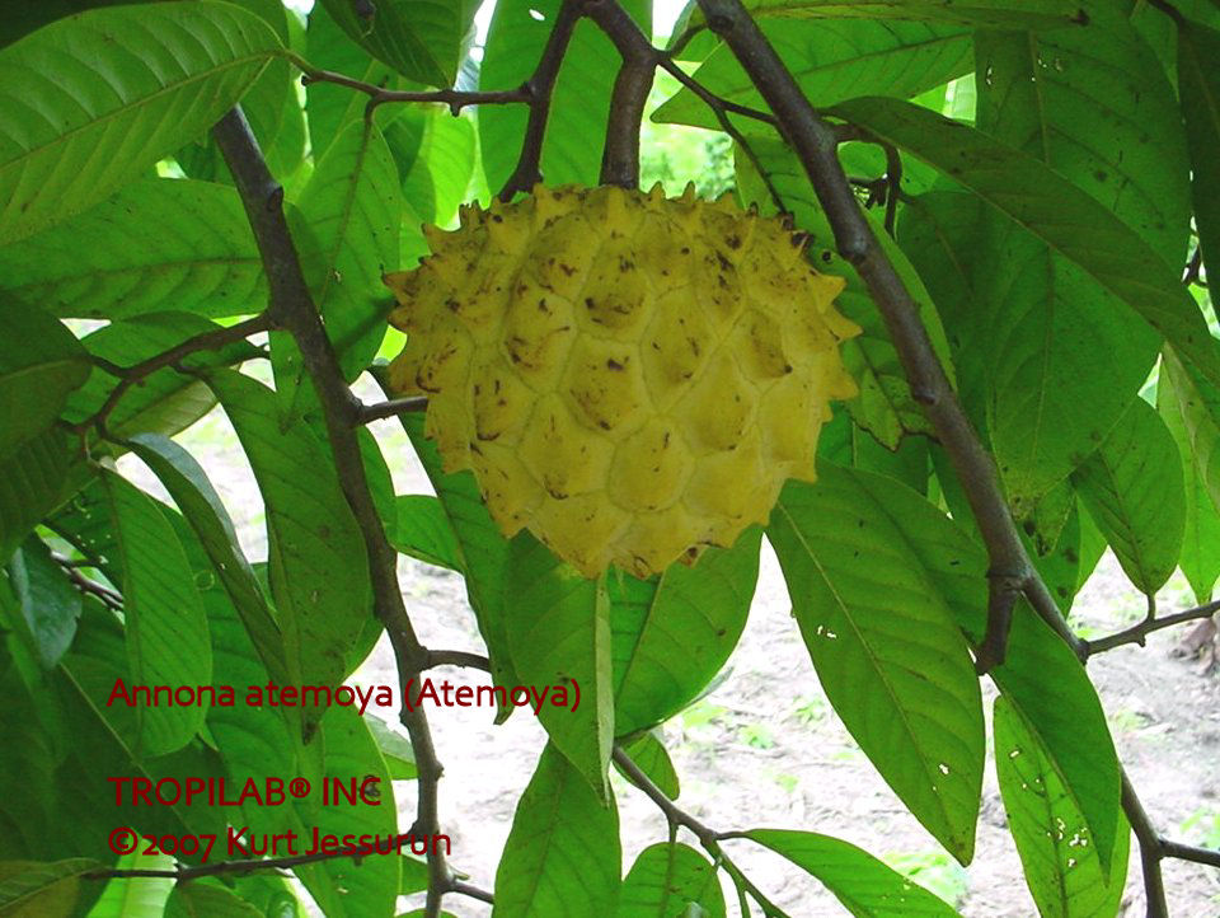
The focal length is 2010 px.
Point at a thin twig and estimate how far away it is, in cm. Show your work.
Pixel: (408, 95)
Endpoints: (301, 75), (528, 103)
Size in the image = √((528 - 301)² + (103 - 75)²) = 229 px
Physical size ≈ 5.2 cm
Distance = focal length · physical size / size in the image = 2010 · 5.2 / 229 = 45.6 cm
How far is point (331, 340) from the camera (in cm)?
50.0
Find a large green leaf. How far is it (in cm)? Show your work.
Pixel: (1037, 284)
Endpoints: (1022, 513), (1098, 9)
Size in the image = √((1098 - 1022)² + (513 - 9)²) = 510 px
Physical size ≈ 11.3 cm
Distance = focal length · physical size / size in the image = 2010 · 11.3 / 510 = 44.5 cm
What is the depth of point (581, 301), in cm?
40.8
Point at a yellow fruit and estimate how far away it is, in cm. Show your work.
Pixel: (622, 369)
Endpoints: (393, 323), (850, 396)
Size in the image = √((850 - 393)² + (396 - 323)²) = 463 px
Physical size ≈ 9.5 cm
Distance = focal length · physical size / size in the image = 2010 · 9.5 / 463 = 41.2 cm
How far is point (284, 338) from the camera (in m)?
0.49
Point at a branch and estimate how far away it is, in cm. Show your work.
Pixel: (169, 359)
Endpoints: (73, 425), (268, 313)
Size in the image = √((268 - 73)² + (425 - 313)²) = 225 px
Physical size ≈ 5.3 cm
Distance = focal length · physical size / size in the image = 2010 · 5.3 / 225 = 47.3 cm
